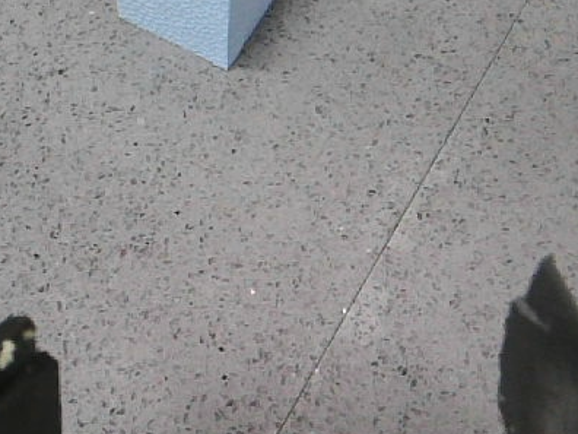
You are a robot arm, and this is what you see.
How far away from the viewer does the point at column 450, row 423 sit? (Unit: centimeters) 28.0 centimeters
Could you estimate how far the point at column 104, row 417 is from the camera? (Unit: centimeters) 26.8 centimeters
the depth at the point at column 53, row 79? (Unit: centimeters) 31.9 centimeters
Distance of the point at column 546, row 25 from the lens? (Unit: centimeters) 36.0 centimeters
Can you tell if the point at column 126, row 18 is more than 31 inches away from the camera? no
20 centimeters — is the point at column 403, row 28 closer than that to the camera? no
